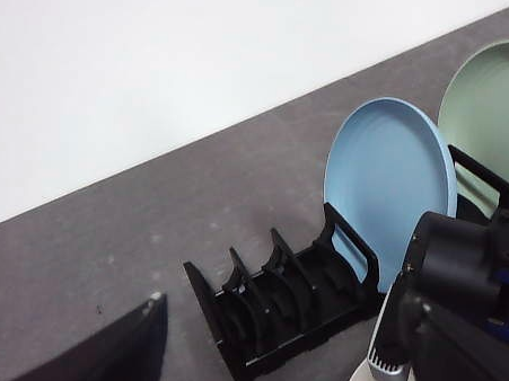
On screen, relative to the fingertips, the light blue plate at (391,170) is higher.
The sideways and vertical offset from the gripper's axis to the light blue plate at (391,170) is 0.113 m right and 0.086 m down.
